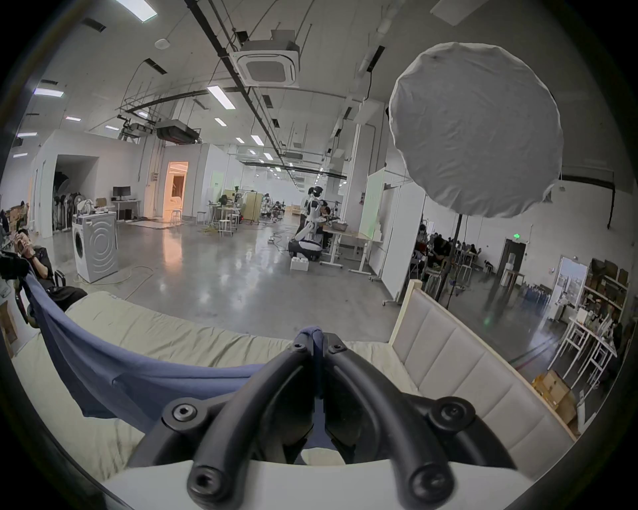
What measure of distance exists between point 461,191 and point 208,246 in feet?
13.402

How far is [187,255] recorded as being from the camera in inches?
114.88

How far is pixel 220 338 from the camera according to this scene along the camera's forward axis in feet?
2.445

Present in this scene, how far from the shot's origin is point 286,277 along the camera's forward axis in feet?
8.952

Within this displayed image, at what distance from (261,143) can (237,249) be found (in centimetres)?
477.9

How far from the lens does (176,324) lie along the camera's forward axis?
2.413ft

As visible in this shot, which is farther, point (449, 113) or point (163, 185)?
point (163, 185)

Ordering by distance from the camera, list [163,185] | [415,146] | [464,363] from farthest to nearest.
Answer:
[163,185], [415,146], [464,363]

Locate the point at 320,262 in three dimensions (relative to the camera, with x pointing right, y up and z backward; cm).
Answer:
(2.3, -14.0, -351.9)

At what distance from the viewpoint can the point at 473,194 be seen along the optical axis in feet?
2.202

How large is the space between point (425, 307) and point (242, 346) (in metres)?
0.847

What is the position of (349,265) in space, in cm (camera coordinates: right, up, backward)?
(58.5, -19.7, -362.8)

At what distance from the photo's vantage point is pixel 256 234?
15.846ft

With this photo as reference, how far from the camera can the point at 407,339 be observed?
844mm

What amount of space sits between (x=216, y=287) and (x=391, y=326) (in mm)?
2141

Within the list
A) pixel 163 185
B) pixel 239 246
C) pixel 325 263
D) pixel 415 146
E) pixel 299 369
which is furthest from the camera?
pixel 163 185

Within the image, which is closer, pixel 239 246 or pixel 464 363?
pixel 464 363

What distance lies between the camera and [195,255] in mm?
2984

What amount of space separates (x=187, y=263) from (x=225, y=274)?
830mm

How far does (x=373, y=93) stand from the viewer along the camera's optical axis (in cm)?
272.6

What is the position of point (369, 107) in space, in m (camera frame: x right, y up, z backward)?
(1.143, 3.369, -3.353)

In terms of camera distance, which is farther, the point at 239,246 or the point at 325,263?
the point at 239,246

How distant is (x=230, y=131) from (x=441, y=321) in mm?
8120
